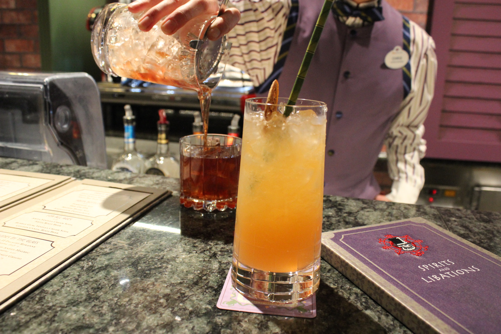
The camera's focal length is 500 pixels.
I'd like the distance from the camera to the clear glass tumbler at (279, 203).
about 17.3 in
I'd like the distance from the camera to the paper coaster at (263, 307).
about 17.2 in
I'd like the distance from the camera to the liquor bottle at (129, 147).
about 36.9 in
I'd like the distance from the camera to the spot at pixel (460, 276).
about 18.0 in
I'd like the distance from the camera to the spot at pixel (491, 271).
about 18.4 in
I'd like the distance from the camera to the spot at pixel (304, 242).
about 17.7 in
